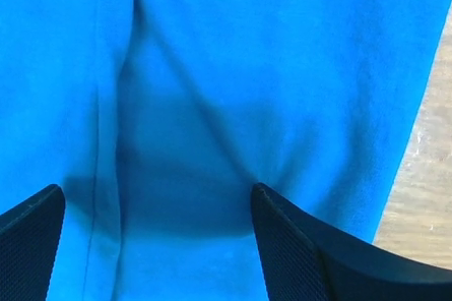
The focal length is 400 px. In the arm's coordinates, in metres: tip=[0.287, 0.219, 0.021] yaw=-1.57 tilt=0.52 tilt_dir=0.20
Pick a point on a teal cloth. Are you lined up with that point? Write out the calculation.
Teal cloth: at (153, 55)
Going straight down, the gripper lands at: (157, 188)
Offset right in the picture: about 0.000 m
Offset up in the picture: about 0.051 m
Picture right, in the arm's axes = (cos(yaw), sin(yaw)) = (cos(-1.57), sin(-1.57)) = (0.001, -1.000)
Picture up, in the arm's axes = (-sin(yaw), cos(yaw)) = (1.000, 0.001)
Move = offset right * picture right + offset up * picture up = 0.000 * (0.001, -1.000) + 0.051 * (1.000, 0.001) = (0.051, 0.000) m
Goal = tip + move = (0.287, 0.219) + (0.051, 0.000) = (0.338, 0.219) m
Distance to move = sqrt(0.051^2 + 0.000^2) = 0.051 m
Lined up (within 0.02 m)? 0.051 >= 0.02, so no
